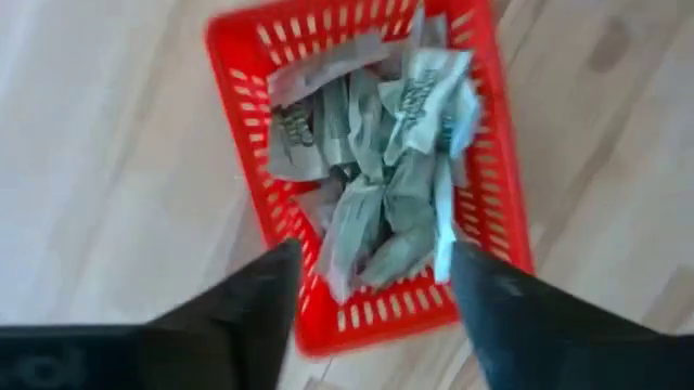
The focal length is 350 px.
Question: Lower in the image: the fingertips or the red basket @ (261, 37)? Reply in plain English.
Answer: The fingertips are lower in the image.

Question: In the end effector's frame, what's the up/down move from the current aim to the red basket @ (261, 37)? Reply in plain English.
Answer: Moving 6.9 centimetres up aligns it.

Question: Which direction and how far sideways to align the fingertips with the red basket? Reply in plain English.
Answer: About 4.7 centimetres left, I think.

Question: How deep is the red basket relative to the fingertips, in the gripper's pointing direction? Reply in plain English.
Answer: 6.4 centimetres from the fingertips.

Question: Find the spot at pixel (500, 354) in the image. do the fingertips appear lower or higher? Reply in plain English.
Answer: In the image, the fingertips appear higher than the spot at pixel (500, 354).

